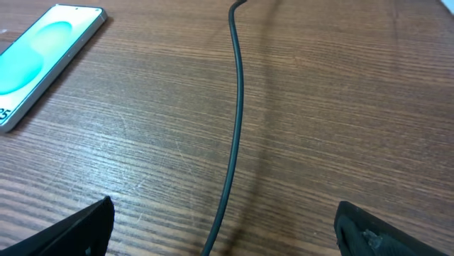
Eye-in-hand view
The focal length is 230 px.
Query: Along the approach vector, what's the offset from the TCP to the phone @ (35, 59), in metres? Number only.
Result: 0.129
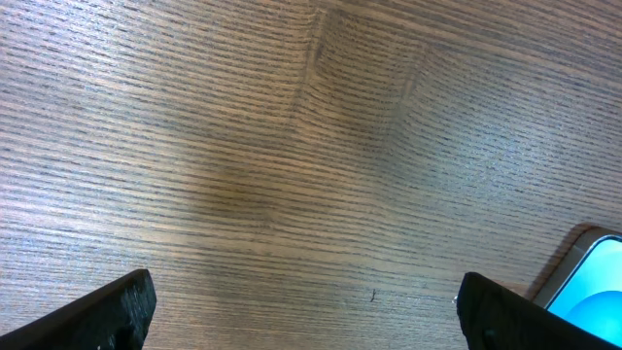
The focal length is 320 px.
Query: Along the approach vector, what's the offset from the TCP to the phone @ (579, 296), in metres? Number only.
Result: 0.043
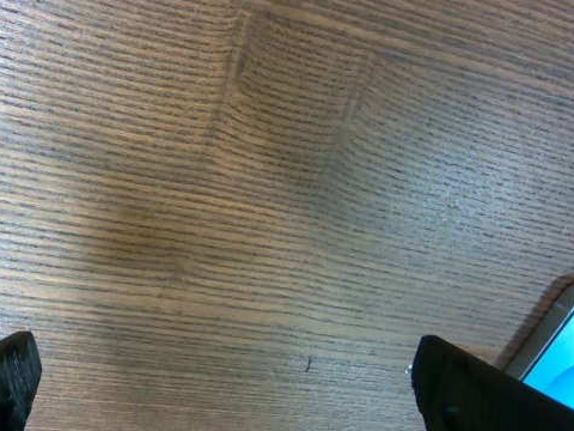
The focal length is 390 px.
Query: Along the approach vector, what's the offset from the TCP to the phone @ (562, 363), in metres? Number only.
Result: 0.043
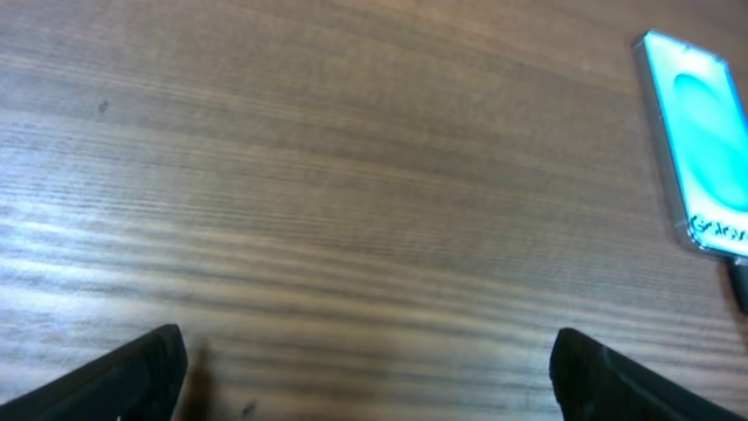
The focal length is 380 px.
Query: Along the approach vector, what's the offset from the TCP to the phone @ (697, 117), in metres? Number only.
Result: 0.150
